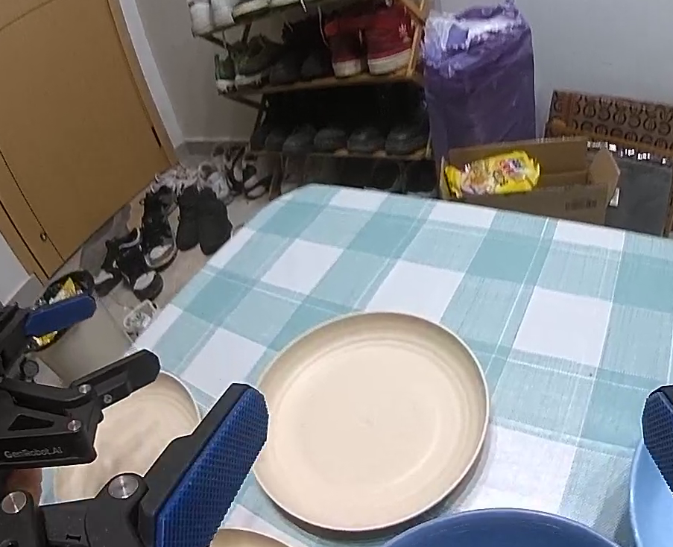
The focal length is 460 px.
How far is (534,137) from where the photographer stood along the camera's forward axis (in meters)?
1.021

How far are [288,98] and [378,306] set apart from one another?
1.129 m

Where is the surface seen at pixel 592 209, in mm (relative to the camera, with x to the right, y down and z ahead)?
(466, -121, 743)

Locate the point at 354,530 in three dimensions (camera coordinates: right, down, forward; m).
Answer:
(0.003, 0.171, 0.272)

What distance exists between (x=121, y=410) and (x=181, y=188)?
4.804 ft

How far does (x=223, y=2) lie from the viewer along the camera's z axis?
1.023 metres

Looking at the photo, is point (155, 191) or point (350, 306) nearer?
point (350, 306)

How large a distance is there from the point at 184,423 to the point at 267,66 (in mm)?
1059

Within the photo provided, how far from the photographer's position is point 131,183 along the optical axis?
2.028m

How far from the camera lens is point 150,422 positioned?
16.51 inches

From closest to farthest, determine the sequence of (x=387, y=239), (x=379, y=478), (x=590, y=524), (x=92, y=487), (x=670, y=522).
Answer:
(x=670, y=522) → (x=590, y=524) → (x=379, y=478) → (x=92, y=487) → (x=387, y=239)

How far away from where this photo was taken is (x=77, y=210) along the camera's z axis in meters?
1.847

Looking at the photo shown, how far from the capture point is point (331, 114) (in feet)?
4.140

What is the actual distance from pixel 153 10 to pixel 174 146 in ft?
2.279

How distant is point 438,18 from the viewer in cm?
80.5

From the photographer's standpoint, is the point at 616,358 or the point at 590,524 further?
the point at 616,358

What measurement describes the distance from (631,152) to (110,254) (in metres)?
1.628

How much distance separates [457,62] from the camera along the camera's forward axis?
753 millimetres

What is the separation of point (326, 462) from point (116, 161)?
6.610ft

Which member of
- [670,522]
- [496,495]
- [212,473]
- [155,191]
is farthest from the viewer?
[155,191]

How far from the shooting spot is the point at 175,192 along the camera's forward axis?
5.750 feet

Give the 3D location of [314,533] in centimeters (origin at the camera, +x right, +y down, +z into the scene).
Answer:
(-2.7, 19.1, 30.1)
